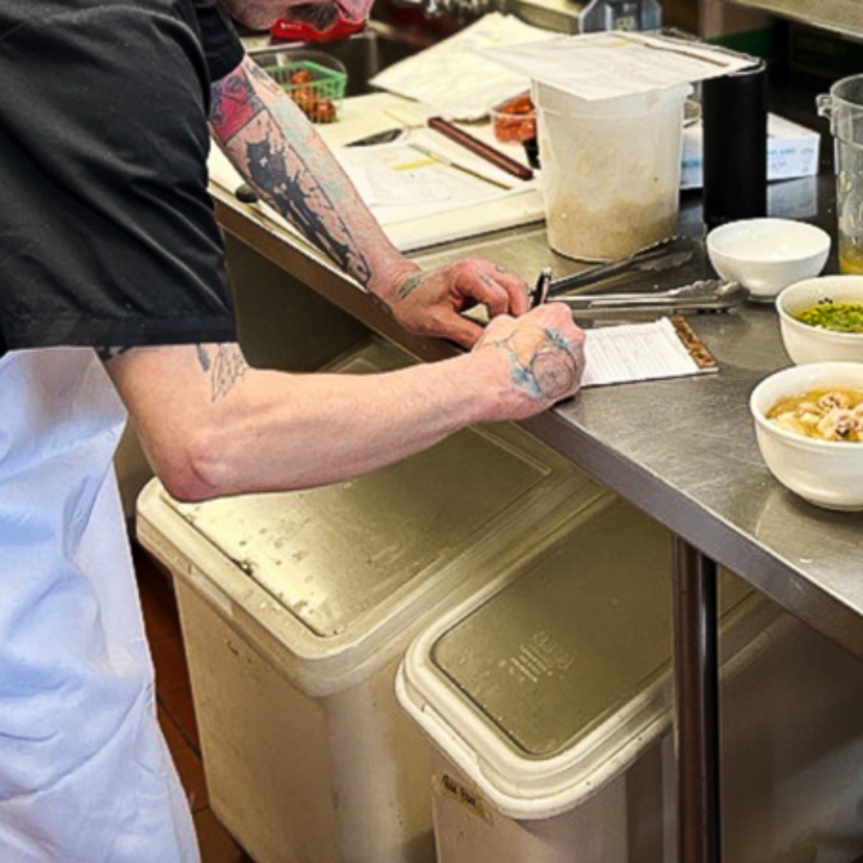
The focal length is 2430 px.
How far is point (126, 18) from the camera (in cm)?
181.3
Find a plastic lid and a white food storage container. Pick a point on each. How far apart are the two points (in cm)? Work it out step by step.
Plastic lid: pixel (367, 525), depth ≈ 257.9 cm
White food storage container: pixel (609, 765), depth ≈ 219.5 cm
Offset across the image ≈ 32.7 cm
Depth offset = 257.9 - 219.5 = 38.4 cm
Total distance = sqrt(offset across the image^2 + depth offset^2) = sqrt(32.7^2 + 38.4^2) = 50.4 cm
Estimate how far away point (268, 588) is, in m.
2.51
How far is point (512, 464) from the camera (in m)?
2.57
